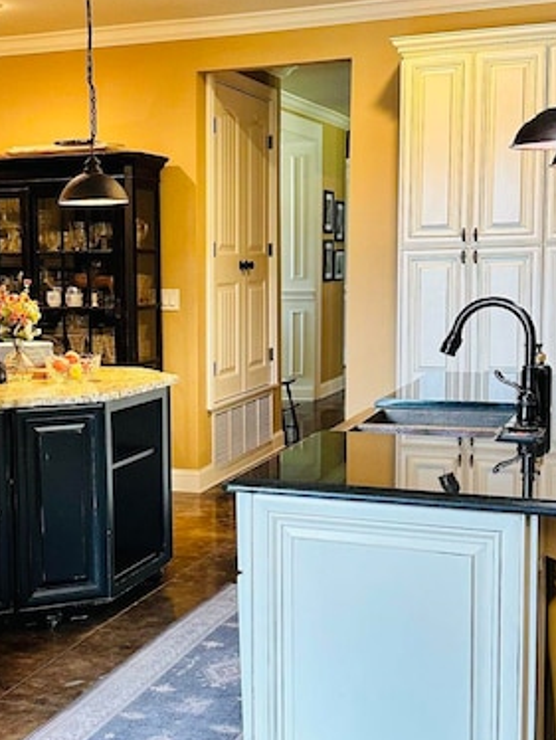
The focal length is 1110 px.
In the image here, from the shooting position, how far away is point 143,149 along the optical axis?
648cm

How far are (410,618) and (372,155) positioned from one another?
411 centimetres

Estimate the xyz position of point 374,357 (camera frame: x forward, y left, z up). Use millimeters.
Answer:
(6214, -522, 70)

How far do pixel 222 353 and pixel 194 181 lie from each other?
1055mm

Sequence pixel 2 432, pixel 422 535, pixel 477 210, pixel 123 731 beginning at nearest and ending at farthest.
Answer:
pixel 422 535, pixel 123 731, pixel 2 432, pixel 477 210

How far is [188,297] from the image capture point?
654cm

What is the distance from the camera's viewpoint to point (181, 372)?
261 inches

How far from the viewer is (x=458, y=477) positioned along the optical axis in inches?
97.7

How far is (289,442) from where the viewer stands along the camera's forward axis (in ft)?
10.1

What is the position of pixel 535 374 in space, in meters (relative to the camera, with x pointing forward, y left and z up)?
(3.10, -0.69, -0.01)

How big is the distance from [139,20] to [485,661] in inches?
190

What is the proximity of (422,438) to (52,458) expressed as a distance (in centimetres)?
156

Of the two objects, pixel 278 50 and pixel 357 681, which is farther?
pixel 278 50

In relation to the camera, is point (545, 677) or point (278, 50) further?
point (278, 50)

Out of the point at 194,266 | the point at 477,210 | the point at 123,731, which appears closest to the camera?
the point at 123,731

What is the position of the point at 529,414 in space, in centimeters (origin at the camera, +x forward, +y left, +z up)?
(312, -67, -12)

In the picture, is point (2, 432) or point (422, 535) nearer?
point (422, 535)

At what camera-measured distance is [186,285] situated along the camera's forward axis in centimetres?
653

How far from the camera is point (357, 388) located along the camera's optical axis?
6210 mm

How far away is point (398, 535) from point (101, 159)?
14.0 ft

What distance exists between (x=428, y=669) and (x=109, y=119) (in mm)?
4895

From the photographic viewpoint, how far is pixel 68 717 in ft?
11.0

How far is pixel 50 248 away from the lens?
6296 mm
